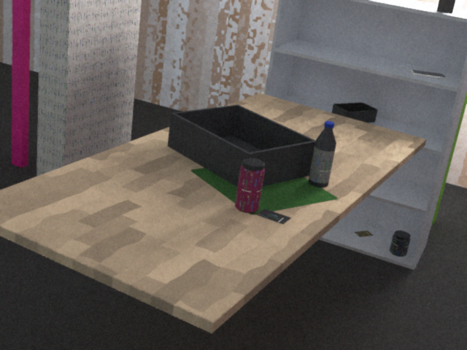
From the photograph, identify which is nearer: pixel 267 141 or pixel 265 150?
pixel 265 150

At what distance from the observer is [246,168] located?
6.243 ft

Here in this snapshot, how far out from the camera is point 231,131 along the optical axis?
2.522 m

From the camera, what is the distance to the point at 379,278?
315.1 centimetres

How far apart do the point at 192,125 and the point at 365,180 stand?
60.5cm

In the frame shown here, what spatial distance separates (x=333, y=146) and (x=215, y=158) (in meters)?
0.371

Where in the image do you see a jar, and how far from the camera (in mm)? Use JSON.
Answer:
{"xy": [249, 185], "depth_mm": 1913}

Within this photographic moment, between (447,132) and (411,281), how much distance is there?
70.1cm

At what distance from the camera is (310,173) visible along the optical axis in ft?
7.225

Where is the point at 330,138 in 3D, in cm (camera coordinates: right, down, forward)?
(30.0, -11.2, 214.1)

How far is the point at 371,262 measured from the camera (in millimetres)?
3278

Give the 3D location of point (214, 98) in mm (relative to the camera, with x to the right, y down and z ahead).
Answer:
(-138, -545, 4930)

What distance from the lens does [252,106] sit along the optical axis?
2.935 metres

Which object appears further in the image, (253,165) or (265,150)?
(265,150)

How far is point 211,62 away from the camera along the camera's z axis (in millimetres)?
4853

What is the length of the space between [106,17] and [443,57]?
62.82 inches

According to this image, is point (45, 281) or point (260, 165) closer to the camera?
point (260, 165)

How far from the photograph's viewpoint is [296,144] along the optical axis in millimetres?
2180
